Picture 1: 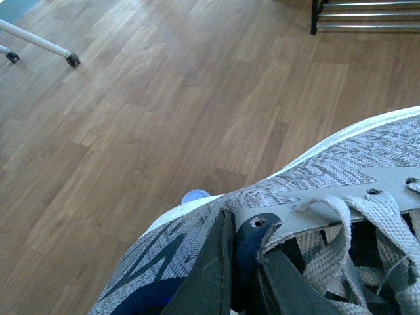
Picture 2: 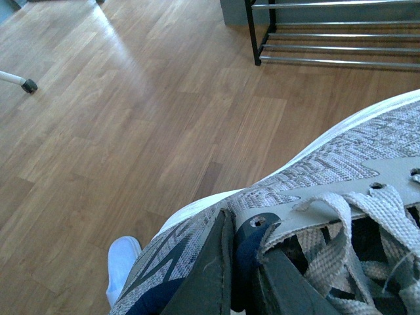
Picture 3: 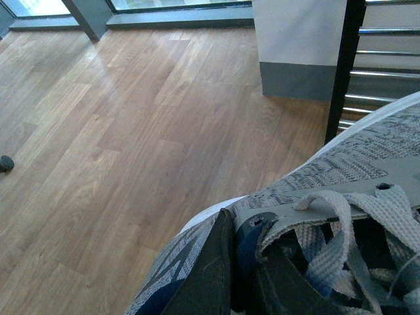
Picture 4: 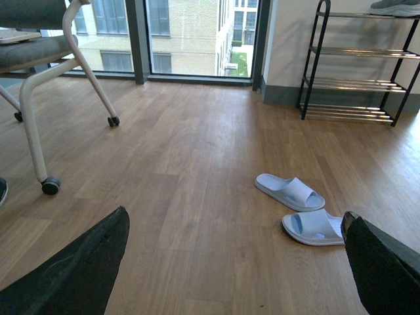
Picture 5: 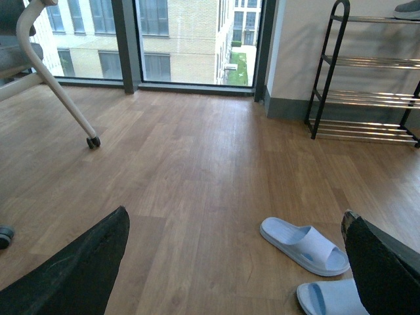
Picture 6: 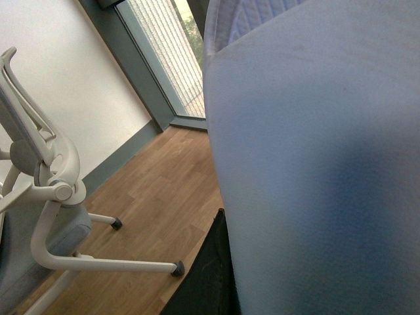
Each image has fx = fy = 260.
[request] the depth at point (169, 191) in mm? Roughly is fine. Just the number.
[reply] 1219
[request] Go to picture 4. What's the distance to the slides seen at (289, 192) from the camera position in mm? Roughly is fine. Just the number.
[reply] 819
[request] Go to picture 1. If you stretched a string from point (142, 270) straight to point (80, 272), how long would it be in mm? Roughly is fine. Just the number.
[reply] 640
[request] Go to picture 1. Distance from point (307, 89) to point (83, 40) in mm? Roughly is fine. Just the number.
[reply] 1215
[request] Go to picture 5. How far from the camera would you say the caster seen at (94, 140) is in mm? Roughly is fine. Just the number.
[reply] 1095
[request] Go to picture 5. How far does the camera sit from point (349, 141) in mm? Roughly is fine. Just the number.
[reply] 1185
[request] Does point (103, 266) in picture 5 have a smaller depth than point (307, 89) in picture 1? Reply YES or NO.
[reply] YES.
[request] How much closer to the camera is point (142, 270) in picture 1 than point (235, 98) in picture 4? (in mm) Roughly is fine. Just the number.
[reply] 1520
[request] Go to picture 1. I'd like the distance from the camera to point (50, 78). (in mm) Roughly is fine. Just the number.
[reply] 1254
